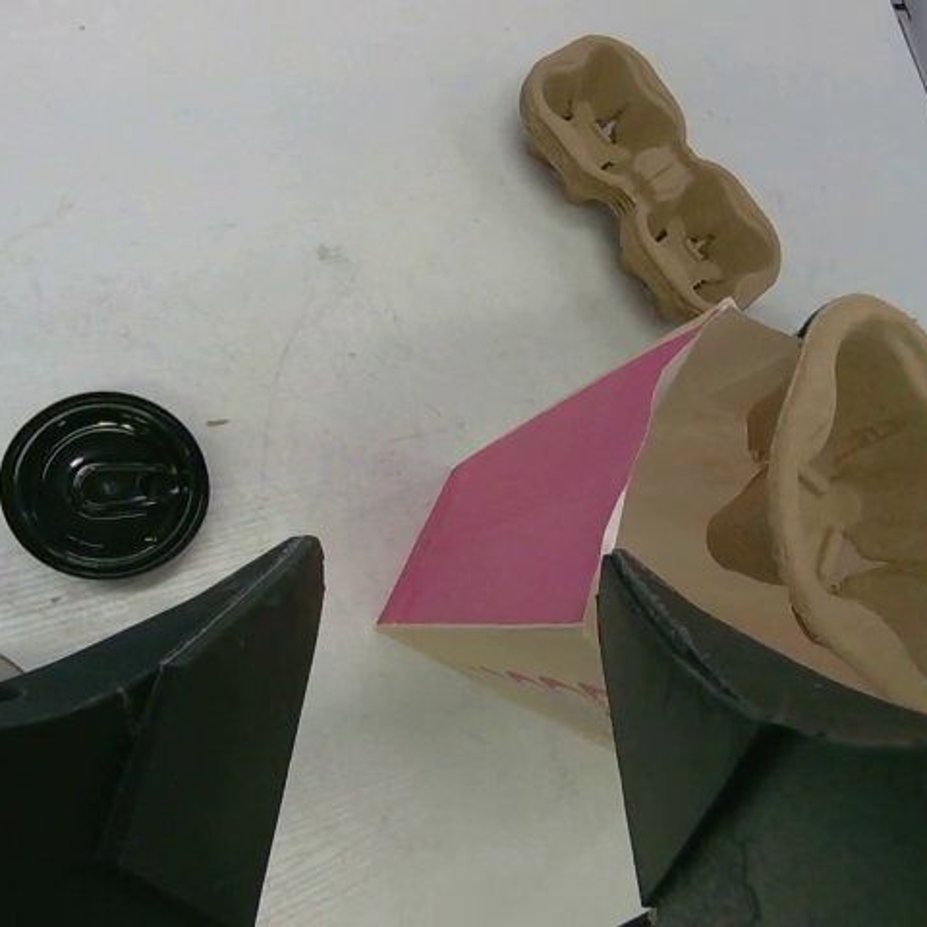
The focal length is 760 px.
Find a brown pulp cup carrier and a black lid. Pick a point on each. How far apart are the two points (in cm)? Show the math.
Brown pulp cup carrier: pixel (599, 116), depth ~ 54.6 cm
Black lid: pixel (103, 487), depth ~ 37.0 cm
Offset across the image ~ 37.8 cm
Depth offset = 54.6 - 37.0 = 17.6 cm
Distance = sqrt(offset across the image**2 + depth offset**2) = sqrt(37.8**2 + 17.6**2) = 41.7 cm
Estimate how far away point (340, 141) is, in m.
0.49
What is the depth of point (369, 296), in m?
0.48
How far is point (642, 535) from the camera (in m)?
0.21
